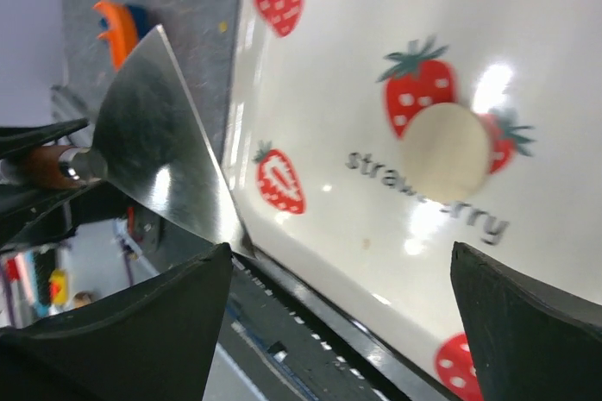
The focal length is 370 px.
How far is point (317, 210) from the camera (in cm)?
27.8
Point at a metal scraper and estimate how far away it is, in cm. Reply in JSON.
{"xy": [151, 141], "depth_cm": 16.8}
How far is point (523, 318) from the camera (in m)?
0.089
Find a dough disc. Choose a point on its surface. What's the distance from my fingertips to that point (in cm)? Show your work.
Where the fingertips would meet: at (341, 251), depth ≈ 14.9 cm
Dough disc: at (446, 142), depth ≈ 20.4 cm
Ahead = object depth - fingertip depth = 20.4 - 14.9 = 5.5 cm
Right of the fingertips ≈ 5.7 cm
Down from the fingertips ≈ -5.3 cm
Total distance = √(ahead² + right² + down²) = √(5.5² + 5.7² + (-5.3)²) = 9.5 cm
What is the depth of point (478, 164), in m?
0.195
